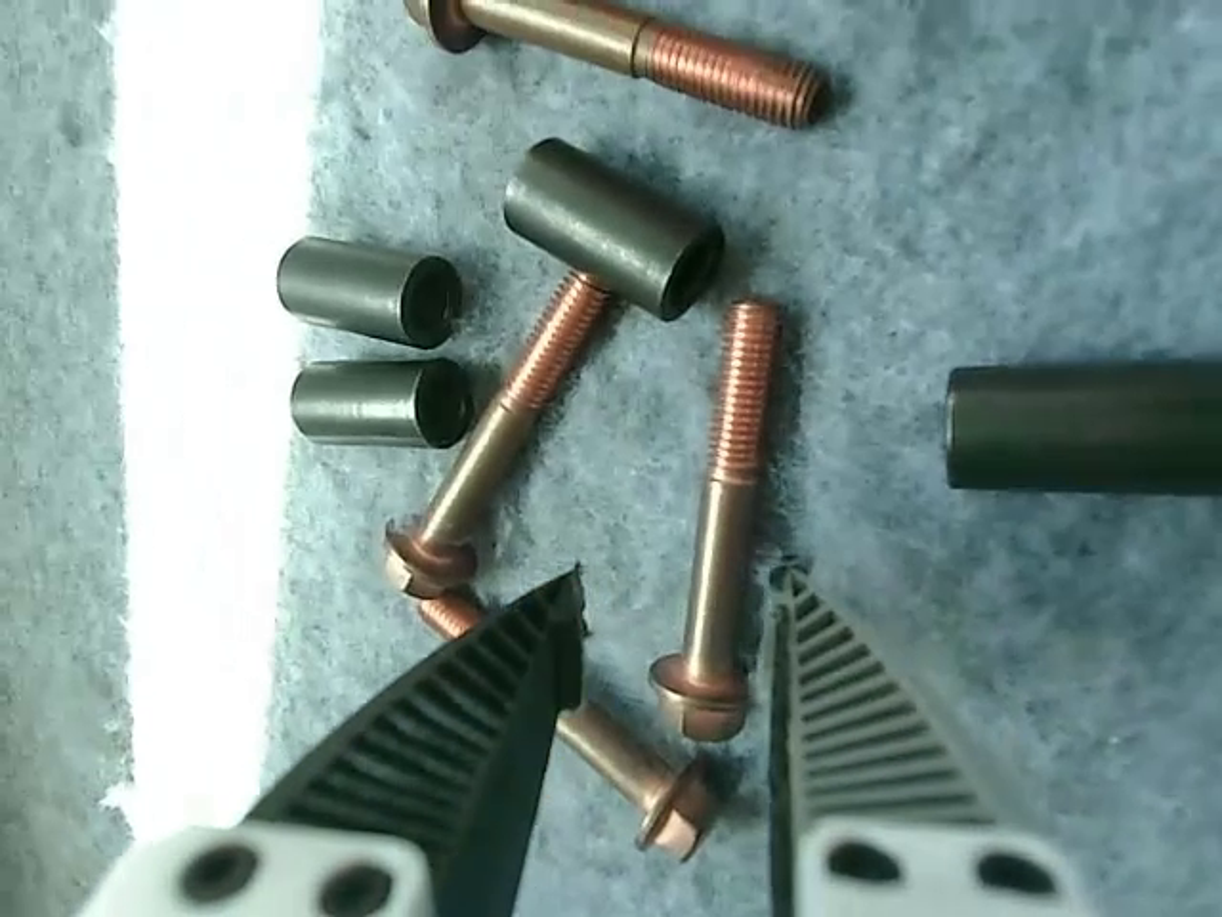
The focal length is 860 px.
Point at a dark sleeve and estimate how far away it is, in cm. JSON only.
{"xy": [613, 226], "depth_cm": 13.8}
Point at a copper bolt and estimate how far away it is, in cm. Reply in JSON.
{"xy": [718, 499], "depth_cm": 14.4}
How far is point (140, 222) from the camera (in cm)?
21.4
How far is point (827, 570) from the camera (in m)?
0.146
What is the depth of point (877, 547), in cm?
14.2
